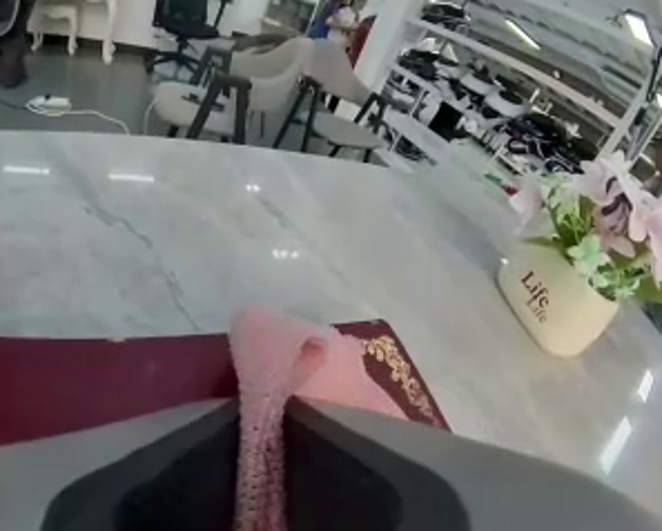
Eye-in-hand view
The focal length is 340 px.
Query: Depth of pixel (128, 416) from the viewer? No need to be exact.
Result: 10cm
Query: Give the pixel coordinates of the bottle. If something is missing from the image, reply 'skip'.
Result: skip
Query: depth check: pixel (473, 369) vs pixel (567, 244), which is farther
Result: pixel (567, 244)
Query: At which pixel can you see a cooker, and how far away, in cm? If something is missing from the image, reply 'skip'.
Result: skip
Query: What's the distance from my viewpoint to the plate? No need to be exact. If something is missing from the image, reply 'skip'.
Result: skip
Query: Estimate the true distance between pixel (565, 393) and the pink cloth at (273, 358). No need to be exact. If something is missing from the image, reply 'skip'.
Result: 33cm
